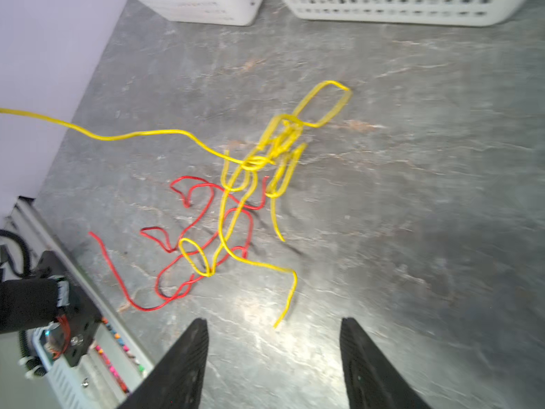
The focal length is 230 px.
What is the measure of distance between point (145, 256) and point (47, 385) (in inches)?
9.19

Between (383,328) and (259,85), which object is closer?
(383,328)

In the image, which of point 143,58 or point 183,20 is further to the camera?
point 143,58

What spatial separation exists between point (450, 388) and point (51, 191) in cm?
64.8

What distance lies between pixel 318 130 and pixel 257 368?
0.709ft

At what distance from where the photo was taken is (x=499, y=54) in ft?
0.581

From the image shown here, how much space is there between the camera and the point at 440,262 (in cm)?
17.0

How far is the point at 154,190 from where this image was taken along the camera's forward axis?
32.5cm

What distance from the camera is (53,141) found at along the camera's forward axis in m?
0.512

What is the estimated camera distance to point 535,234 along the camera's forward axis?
0.495 ft

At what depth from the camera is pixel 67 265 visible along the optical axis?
380 millimetres

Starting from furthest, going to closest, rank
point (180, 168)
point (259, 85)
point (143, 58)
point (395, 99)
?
point (143, 58) → point (180, 168) → point (259, 85) → point (395, 99)

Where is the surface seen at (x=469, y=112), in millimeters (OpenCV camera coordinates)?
(153, -67, 179)

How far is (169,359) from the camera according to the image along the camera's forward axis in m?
0.074

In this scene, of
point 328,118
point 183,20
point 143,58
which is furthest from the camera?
point 143,58

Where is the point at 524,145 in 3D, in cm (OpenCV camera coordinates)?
(17.6, -3.9, 16.1)

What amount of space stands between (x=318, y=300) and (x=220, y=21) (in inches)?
13.73

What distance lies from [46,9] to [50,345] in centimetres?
56.6

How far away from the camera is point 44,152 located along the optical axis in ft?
1.672

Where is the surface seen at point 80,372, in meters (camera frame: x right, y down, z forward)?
(-0.250, 0.205, 0.314)

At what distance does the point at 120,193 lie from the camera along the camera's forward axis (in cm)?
36.0

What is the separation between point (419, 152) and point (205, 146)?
232 mm

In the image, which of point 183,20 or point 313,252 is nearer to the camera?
point 313,252
